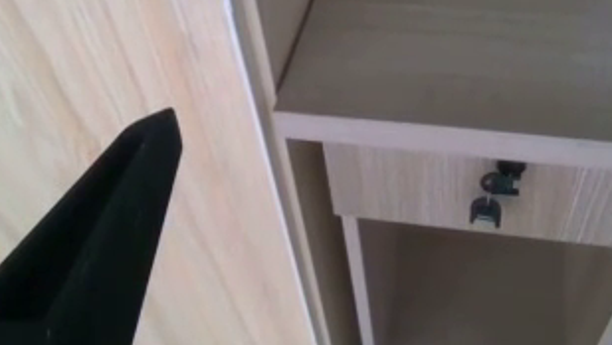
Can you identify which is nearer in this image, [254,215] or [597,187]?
[597,187]

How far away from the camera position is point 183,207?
58.0 cm

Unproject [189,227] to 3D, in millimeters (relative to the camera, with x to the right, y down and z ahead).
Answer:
(-105, 50, 605)

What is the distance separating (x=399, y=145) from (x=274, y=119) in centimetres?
9.1

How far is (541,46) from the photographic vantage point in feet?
1.568

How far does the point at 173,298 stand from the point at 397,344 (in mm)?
348

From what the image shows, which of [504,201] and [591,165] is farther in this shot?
[504,201]

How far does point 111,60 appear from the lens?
45.8cm

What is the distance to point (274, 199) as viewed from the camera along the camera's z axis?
545 millimetres

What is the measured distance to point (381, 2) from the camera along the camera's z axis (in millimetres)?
528

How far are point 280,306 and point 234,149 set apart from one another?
9.78 inches

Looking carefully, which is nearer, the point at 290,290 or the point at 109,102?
the point at 109,102

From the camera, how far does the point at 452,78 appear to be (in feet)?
1.534

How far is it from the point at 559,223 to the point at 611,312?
201mm

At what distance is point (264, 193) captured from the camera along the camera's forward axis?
54.0 centimetres

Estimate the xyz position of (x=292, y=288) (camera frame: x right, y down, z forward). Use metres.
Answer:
(-0.013, 0.116, 0.658)

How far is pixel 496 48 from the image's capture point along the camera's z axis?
1.580ft

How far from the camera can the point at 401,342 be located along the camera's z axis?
3.003 feet

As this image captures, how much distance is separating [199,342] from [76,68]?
1.432 feet

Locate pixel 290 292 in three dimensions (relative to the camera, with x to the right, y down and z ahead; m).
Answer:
(-0.015, 0.121, 0.663)

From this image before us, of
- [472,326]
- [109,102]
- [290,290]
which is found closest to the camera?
[109,102]

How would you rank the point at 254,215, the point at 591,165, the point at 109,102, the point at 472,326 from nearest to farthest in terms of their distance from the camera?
the point at 591,165 → the point at 109,102 → the point at 254,215 → the point at 472,326

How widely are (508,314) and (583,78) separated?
1.776ft
